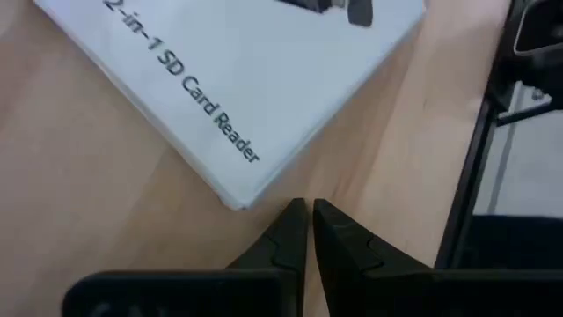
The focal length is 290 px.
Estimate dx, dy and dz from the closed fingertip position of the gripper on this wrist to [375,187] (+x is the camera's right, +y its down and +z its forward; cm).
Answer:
(3.0, -0.8, 1.5)

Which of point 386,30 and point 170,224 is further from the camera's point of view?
point 386,30

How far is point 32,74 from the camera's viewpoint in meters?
0.071

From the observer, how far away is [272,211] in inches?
3.99

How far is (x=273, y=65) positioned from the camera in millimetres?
93

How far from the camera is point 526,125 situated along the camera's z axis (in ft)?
0.594

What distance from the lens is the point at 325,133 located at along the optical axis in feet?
0.367

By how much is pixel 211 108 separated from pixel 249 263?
0.047 meters

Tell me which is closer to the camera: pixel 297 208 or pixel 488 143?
pixel 297 208

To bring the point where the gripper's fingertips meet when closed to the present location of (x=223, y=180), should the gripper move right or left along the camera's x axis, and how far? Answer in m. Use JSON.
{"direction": "left", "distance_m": 0.028}

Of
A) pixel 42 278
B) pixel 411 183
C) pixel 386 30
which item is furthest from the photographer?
pixel 411 183

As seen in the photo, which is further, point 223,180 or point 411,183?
point 411,183

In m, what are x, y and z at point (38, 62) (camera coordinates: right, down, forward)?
(-0.062, -0.025, 0.071)

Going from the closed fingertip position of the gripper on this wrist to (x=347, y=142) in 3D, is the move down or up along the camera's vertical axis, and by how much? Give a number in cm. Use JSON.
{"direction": "up", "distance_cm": 2.7}

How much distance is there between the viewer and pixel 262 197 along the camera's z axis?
100mm

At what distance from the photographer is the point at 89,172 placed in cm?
7.6

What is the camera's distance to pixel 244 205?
3.47 inches

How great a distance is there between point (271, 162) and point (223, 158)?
1.5cm

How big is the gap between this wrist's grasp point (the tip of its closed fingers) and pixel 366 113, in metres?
0.048

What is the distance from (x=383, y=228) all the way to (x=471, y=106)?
9.2 centimetres

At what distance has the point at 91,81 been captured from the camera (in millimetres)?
76

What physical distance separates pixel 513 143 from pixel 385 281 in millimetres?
184

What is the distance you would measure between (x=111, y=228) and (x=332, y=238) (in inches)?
2.39

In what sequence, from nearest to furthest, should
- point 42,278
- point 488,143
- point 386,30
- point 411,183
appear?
point 42,278, point 386,30, point 411,183, point 488,143

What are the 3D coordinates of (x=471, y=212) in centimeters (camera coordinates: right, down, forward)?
(10.4, 2.9, 15.7)

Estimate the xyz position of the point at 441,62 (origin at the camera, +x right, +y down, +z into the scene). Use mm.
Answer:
(82, -52, 148)

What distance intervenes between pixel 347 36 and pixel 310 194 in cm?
6.1
